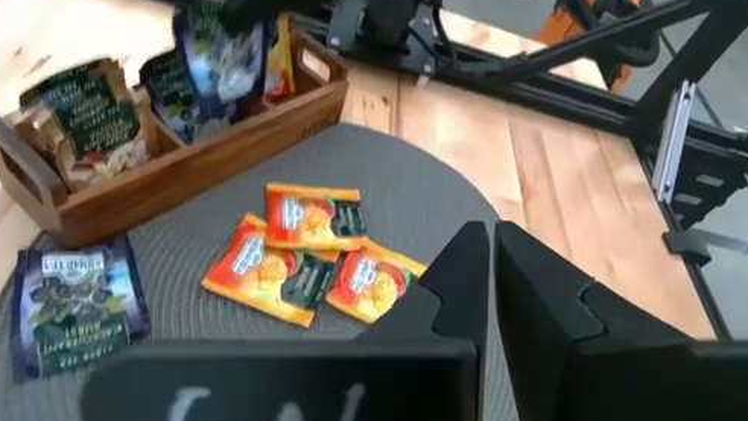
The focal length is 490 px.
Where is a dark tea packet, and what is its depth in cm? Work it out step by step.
Pixel: (79, 300)
Edges: (69, 251), (85, 365)
Size in the image = sqrt((85 - 69)^2 + (365 - 251)^2) = 115 px
True size: about 6.8 cm
Distance = focal length * true size / size in the image = 490 * 6.8 / 115 = 29.0 cm
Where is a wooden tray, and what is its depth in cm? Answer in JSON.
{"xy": [85, 216], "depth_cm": 29.0}
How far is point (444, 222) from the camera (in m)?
0.44
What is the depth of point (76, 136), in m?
0.29
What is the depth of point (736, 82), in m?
3.45
